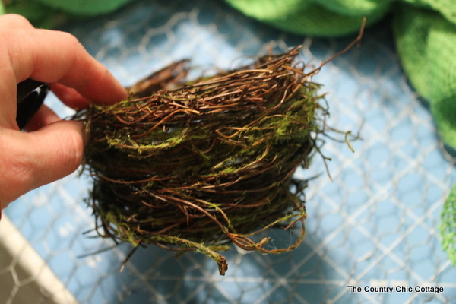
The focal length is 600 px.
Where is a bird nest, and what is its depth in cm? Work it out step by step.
Position in the image: (205, 156)
Opposite edges: (89, 197), (324, 111)
Apparent size = √((324 - 89)² + (197 - 111)²) = 250 px
True size ≈ 10.8 cm
Depth = focal length × true size / apparent size = 600 × 10.8 / 250 = 25.9 cm
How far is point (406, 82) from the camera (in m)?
0.375
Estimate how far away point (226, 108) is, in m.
0.249
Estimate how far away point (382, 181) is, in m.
0.342
